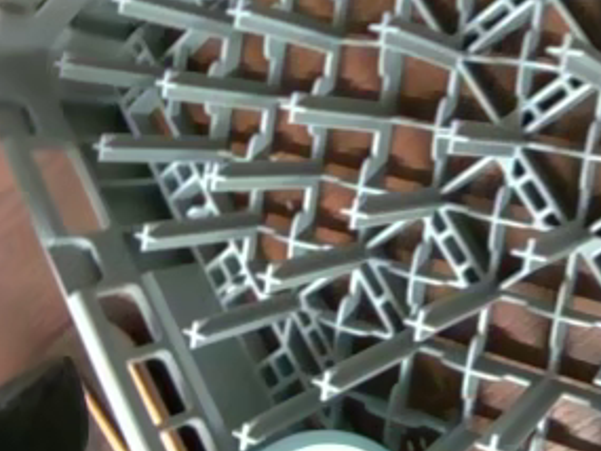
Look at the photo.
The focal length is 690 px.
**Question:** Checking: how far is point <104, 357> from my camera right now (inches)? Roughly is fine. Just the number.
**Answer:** 14

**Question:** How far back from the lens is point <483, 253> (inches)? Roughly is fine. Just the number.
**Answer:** 13

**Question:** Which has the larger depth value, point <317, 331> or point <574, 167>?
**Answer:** point <317, 331>

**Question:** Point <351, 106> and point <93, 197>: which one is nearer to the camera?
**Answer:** point <351, 106>

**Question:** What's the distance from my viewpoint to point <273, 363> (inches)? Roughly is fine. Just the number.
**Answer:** 16

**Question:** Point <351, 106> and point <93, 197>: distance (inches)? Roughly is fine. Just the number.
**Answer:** 7

